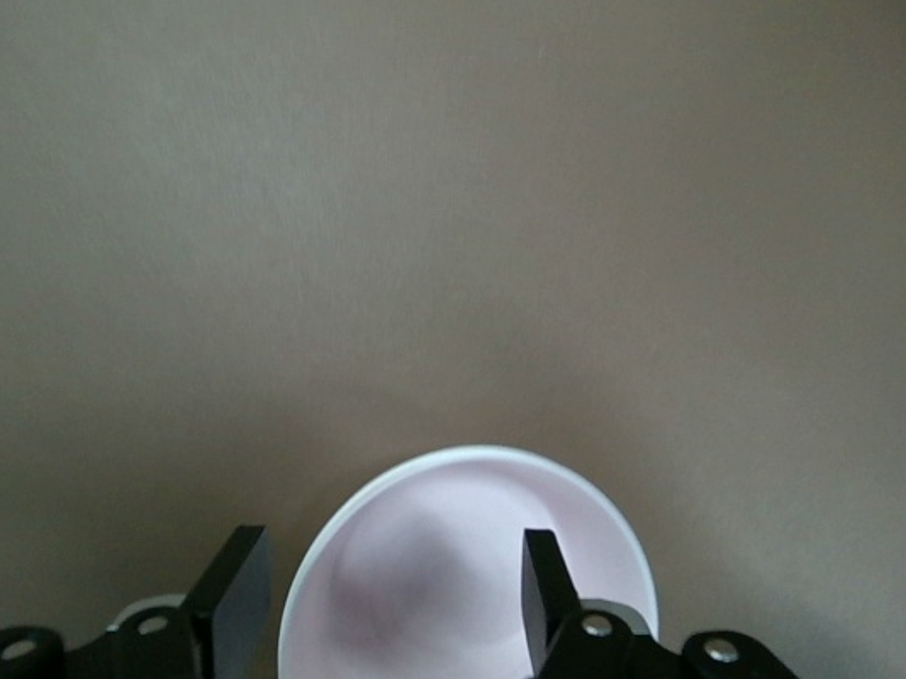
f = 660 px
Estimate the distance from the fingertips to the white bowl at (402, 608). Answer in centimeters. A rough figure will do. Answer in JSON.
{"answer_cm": 8}
